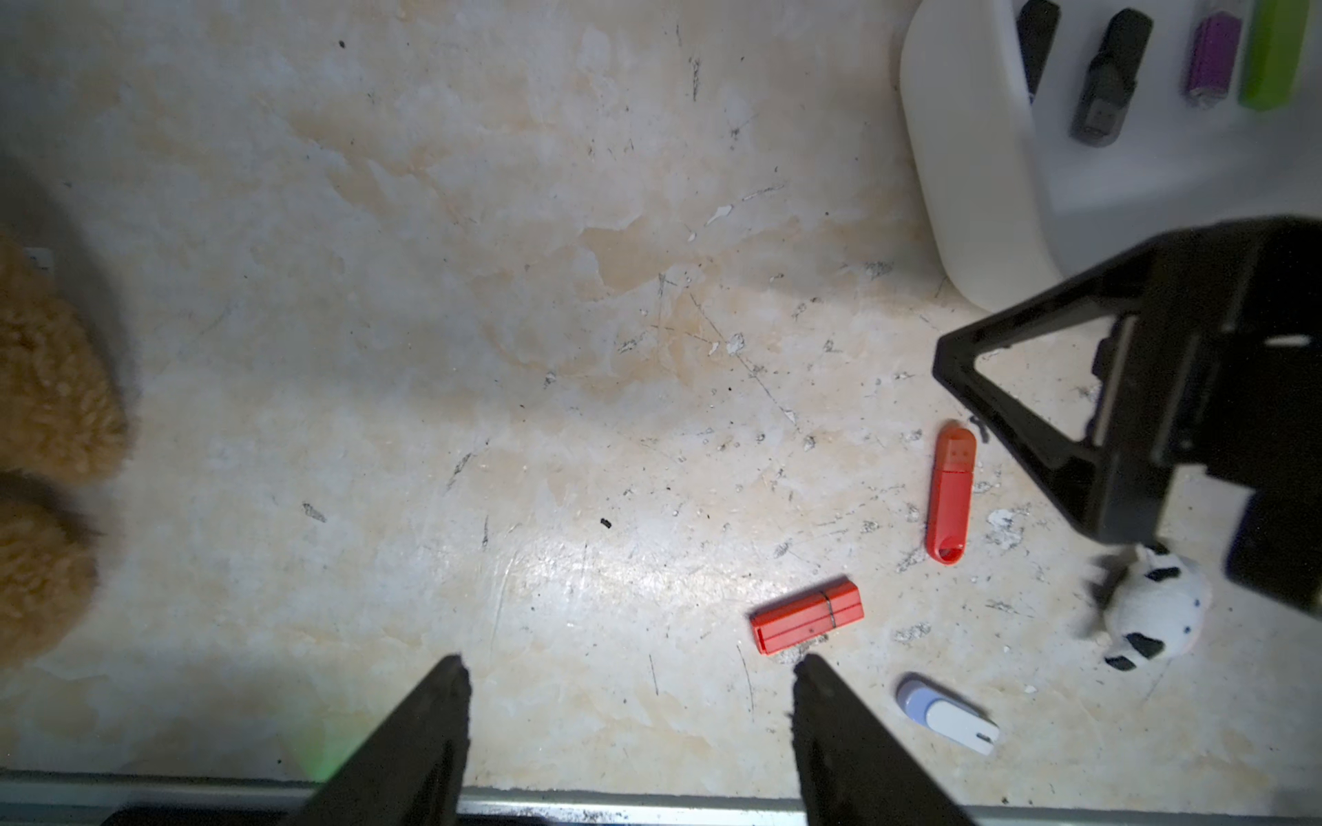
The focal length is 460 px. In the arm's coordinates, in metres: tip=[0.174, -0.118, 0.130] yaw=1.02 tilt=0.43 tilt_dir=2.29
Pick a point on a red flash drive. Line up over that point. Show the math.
Red flash drive: at (957, 445)
Spot straight below the gripper: (614, 511)
Offset right in the picture ≈ 0.168 m
Offset up in the picture ≈ 0.027 m
Picture right, in the arm's axes = (cos(yaw), sin(yaw)) = (cos(1.02), sin(1.02)) = (0.523, 0.852)
Picture up, in the arm's axes = (-sin(yaw), cos(yaw)) = (-0.852, 0.523)
Move = offset right × picture right + offset up × picture up = 0.168 × (0.523, 0.852) + 0.027 × (-0.852, 0.523) = (0.065, 0.157) m
Target = tip + move = (0.174, -0.118) + (0.065, 0.157) = (0.239, 0.039) m
Length of the move = √(0.065² + 0.157²) = 0.170 m
Lined up before moving (within 0.02 m)? 0.170 ≥ 0.02, so no
